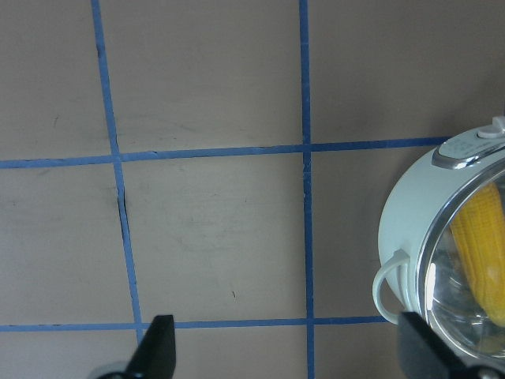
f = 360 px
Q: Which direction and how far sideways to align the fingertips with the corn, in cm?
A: Right 21.5 centimetres.
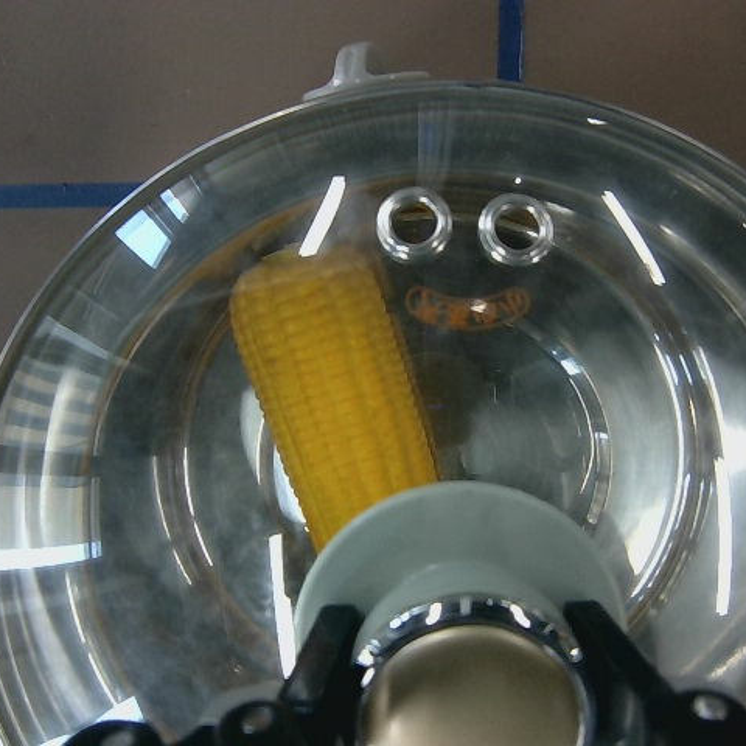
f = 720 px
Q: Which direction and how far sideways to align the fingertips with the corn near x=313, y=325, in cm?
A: Left 4.0 centimetres.
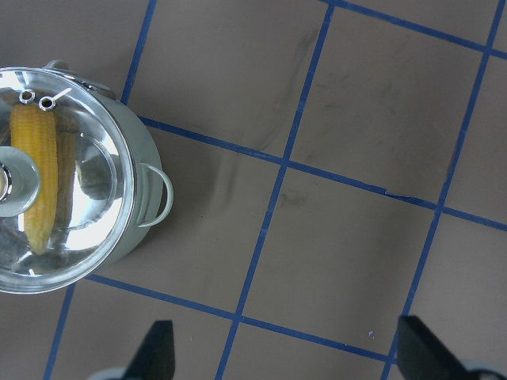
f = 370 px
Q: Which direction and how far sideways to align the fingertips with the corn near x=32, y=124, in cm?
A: Left 26.3 centimetres.
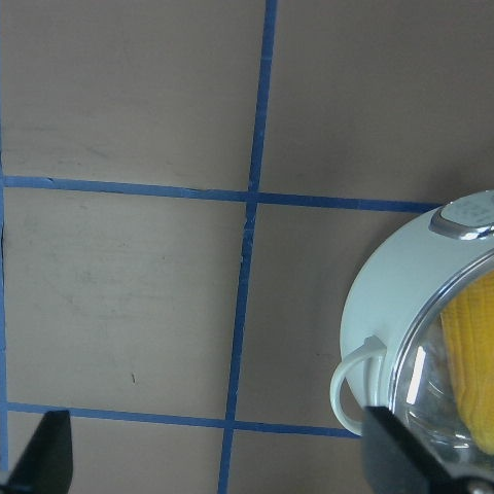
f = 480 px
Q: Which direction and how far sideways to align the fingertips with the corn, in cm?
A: Right 21.6 centimetres.
